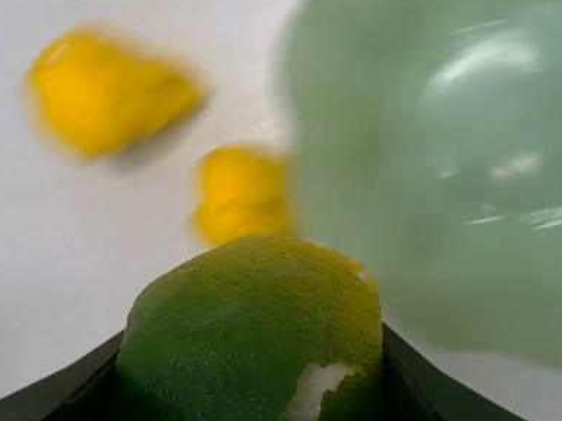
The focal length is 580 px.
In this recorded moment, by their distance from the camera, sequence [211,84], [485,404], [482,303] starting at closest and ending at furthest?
[485,404]
[482,303]
[211,84]

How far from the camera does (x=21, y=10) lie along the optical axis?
1.229ft

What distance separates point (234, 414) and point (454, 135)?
243 millimetres

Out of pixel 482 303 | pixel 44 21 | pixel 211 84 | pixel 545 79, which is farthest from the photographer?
pixel 44 21

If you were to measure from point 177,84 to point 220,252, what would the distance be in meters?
0.229

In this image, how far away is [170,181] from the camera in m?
0.355

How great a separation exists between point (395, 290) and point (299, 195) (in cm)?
6.4

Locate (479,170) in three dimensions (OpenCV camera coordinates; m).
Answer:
(0.103, -0.021, 0.301)

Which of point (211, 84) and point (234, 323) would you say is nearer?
point (234, 323)

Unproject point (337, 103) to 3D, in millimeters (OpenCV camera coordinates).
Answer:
(28, -52, 287)

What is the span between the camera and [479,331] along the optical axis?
0.256m

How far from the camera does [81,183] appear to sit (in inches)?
14.67

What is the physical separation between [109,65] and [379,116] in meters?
0.148

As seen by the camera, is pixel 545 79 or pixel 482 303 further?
pixel 545 79

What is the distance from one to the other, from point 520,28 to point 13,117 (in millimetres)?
309

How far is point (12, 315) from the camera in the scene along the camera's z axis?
397 mm

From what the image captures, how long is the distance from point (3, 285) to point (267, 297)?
1.154 ft

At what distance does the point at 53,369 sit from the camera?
0.391 meters

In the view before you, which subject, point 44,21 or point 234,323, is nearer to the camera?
point 234,323

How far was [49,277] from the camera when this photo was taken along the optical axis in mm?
385

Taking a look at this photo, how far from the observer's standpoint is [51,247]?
1.256 ft

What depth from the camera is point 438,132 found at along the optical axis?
305 mm

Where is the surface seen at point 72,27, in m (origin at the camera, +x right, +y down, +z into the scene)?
(-0.128, -0.112, 0.365)
